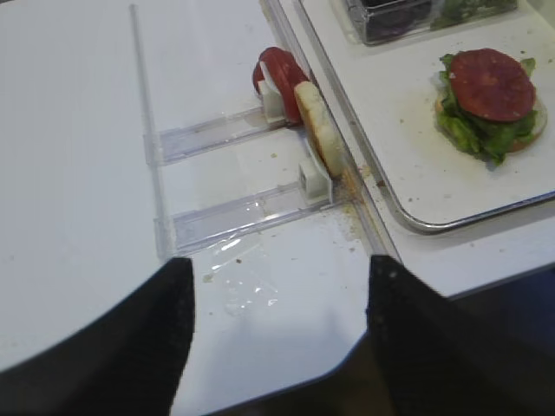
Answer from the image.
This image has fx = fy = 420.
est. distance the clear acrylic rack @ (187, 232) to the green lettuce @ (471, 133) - 0.26 meters.
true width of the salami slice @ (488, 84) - 0.07 meters.
